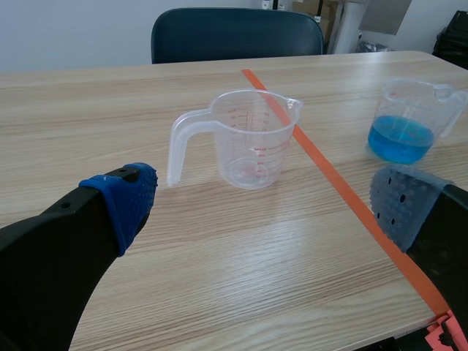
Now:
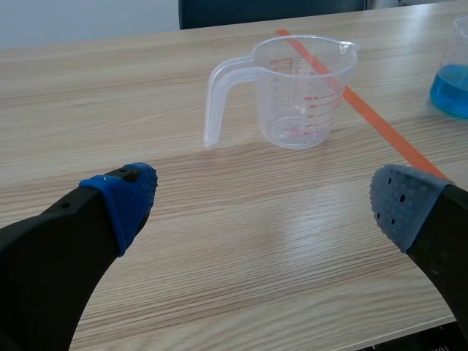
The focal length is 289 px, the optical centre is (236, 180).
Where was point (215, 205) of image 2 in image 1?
[174, 242]
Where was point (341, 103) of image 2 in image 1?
[294, 145]
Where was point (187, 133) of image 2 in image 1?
hidden
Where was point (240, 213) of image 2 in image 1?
[196, 249]
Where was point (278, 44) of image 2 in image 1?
[235, 97]
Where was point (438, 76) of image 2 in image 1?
[372, 126]
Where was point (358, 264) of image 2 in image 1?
[295, 296]
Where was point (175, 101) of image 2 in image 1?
[143, 138]
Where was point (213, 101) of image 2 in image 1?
[175, 147]
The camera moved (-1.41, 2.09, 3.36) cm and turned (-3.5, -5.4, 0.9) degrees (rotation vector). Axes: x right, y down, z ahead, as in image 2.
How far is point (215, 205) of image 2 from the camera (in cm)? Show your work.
Match in image 1: (174, 242)
Lens distortion: small
Without the rotation = (174, 242) rotated by (3.5, 5.4, -0.9) degrees = (203, 224)
Parallax in y = 224 - 205 = 19 px
Pixels from centre = 224 - 180 = 44 px
Depth = (focal length · move down - pixels from centre · move ahead) / parallax = (289 · 2.09 - 44 · 3.36) / 19 = (604.01 - 147.84) / 19 = 456.17 / 19 = 24.0 cm
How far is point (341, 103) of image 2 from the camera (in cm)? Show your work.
Match in image 1: (294, 145)
Lens distortion: small
Without the rotation = (294, 145) rotated by (3.5, 5.4, -0.9) degrees = (323, 125)
Parallax in y = 125 - 103 = 22 px
Pixels from centre = 125 - 180 = -55 px
Depth = (focal length · move down - pixels from centre · move ahead) / parallax = (289 · 2.09 - (-55) · 3.36) / 22 = (604.01 - (-184.8)) / 22 = 788.81 / 22 = 35.9 cm
